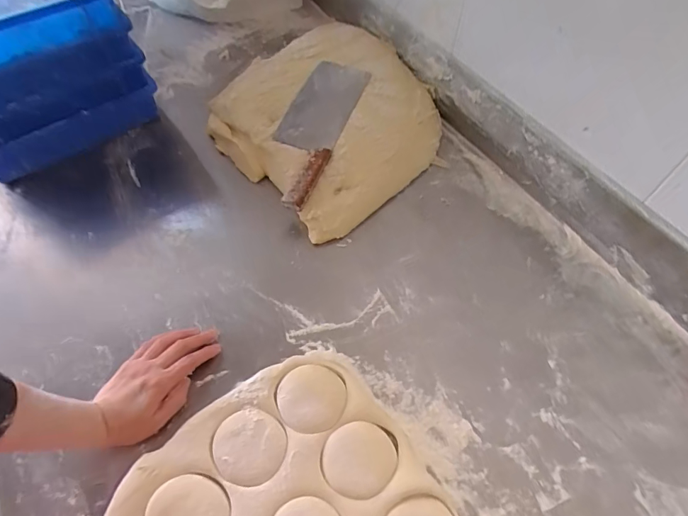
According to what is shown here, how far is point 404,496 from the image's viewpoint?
43.6 centimetres

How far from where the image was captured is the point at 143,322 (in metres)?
0.553

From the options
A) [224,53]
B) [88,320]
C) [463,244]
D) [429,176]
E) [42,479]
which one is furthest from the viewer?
[224,53]

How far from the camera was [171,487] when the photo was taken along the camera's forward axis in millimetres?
432

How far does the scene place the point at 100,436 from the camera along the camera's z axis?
1.425 ft

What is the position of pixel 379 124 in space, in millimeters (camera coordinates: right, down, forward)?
(56, -213, 673)

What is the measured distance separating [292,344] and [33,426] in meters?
0.271

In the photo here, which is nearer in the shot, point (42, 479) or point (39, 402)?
point (39, 402)

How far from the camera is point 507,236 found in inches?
25.21

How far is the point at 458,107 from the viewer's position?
735 millimetres

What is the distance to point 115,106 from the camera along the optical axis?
0.716 metres

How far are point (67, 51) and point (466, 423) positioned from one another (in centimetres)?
73.9

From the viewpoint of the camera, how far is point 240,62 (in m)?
0.820

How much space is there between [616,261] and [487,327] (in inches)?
8.69

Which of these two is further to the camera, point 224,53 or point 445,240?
point 224,53

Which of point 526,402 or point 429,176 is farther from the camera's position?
point 429,176

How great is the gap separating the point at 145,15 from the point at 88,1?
1.211 ft

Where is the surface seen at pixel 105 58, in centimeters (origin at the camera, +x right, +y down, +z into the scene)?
(-36.3, -30.4, 64.3)

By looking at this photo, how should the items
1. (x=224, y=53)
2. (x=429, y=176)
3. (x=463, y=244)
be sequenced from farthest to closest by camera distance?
(x=224, y=53), (x=429, y=176), (x=463, y=244)

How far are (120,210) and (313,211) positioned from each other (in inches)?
11.87

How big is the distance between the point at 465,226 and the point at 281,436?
0.398m

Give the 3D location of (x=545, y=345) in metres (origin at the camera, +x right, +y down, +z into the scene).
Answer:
(0.261, 0.113, 0.547)

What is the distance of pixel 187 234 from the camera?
624mm
